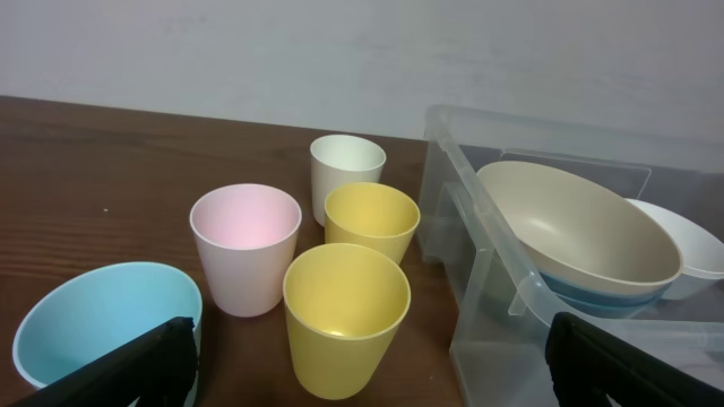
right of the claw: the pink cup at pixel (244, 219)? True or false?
False
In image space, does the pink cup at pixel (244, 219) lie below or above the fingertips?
In the picture, the pink cup at pixel (244, 219) is above the fingertips.
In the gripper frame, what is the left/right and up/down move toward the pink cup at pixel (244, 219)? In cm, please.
The sideways and vertical offset from the gripper's axis to the pink cup at pixel (244, 219) is 9.6 cm to the left and 6.9 cm down.
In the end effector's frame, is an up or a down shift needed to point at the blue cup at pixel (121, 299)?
In the gripper's frame, the vertical direction toward the blue cup at pixel (121, 299) is down.
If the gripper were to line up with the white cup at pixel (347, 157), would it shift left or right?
Left, as far as I can tell.
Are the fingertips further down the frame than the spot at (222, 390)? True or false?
False.
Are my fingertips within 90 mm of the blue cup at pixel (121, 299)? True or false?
False
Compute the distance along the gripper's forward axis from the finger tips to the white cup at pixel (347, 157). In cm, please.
30.1 cm along the approach axis.
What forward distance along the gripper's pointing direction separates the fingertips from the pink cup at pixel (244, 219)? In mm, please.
189 mm along the approach axis.
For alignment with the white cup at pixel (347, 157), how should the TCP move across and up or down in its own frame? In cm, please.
Go 1.8 cm to the left and 5.5 cm down.
